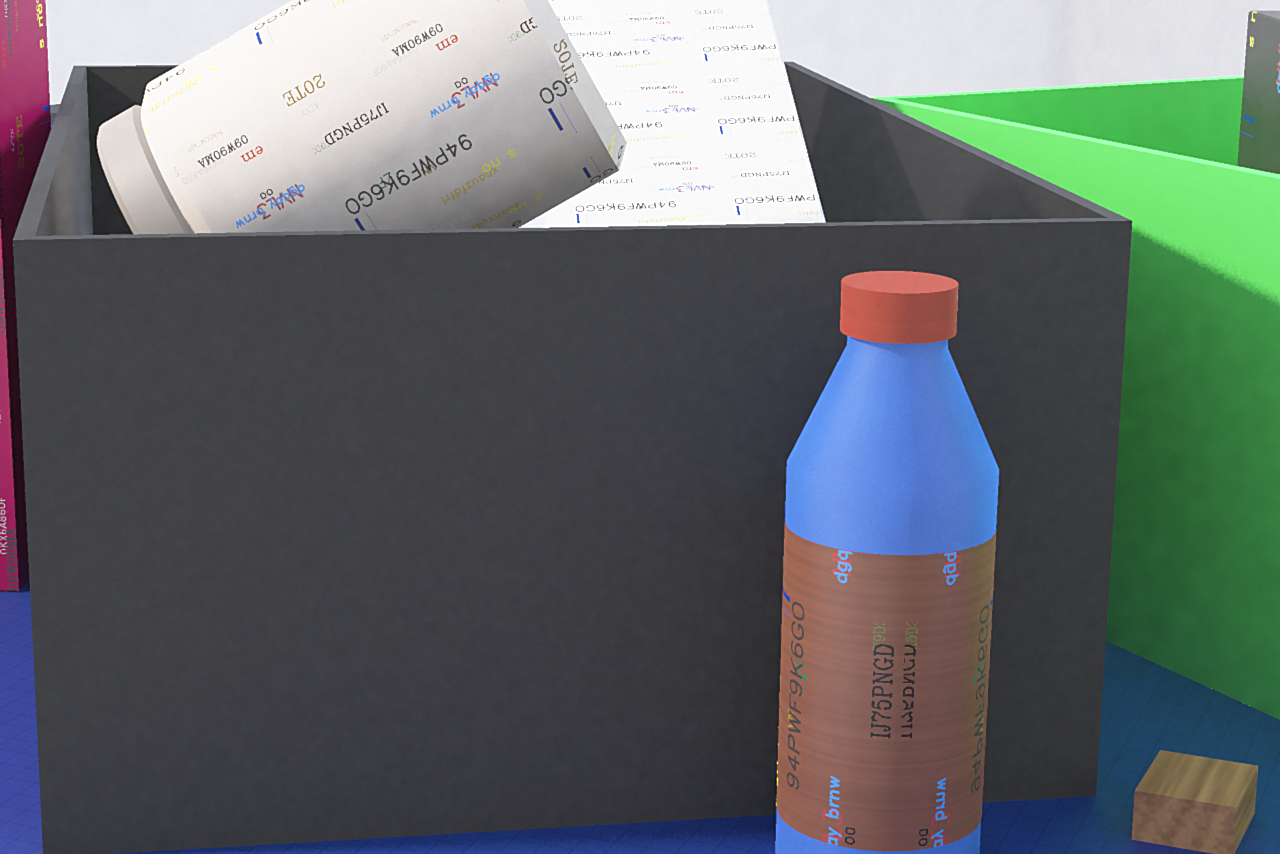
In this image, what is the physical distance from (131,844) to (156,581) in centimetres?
7.5

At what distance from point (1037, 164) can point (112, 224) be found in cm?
39.1

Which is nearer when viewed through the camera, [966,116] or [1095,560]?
[1095,560]

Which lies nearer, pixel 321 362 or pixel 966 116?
pixel 321 362

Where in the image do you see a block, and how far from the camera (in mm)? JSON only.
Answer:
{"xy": [1195, 803], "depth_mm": 696}

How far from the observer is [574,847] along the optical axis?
695 mm

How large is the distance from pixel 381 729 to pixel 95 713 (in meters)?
0.077

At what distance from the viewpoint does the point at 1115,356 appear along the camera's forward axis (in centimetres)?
70.2

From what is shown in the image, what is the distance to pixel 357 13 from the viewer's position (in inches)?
27.45

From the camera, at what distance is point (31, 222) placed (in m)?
0.666

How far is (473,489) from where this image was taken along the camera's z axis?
26.74 inches

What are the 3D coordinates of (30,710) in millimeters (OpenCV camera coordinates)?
(-191, 89, 791)

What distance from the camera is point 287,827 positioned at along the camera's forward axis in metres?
0.694

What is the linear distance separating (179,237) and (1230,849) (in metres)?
0.330

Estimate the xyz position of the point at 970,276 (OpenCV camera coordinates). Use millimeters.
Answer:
(90, -41, 689)

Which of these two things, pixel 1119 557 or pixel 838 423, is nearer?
pixel 838 423

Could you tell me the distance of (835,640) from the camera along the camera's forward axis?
2.130 feet

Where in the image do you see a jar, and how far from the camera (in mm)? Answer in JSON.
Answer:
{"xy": [366, 123], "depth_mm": 690}

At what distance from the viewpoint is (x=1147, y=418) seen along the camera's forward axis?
2.747ft
